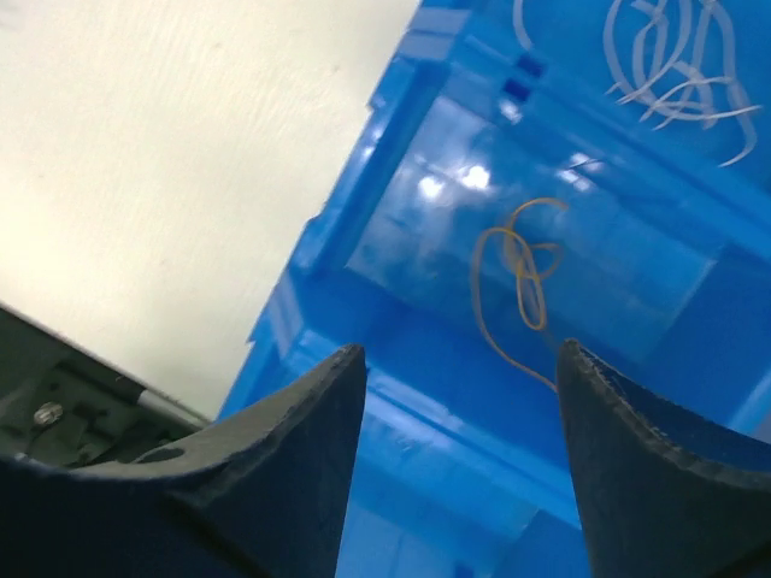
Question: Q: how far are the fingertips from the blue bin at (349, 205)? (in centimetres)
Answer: Around 17 cm to the blue bin at (349, 205).

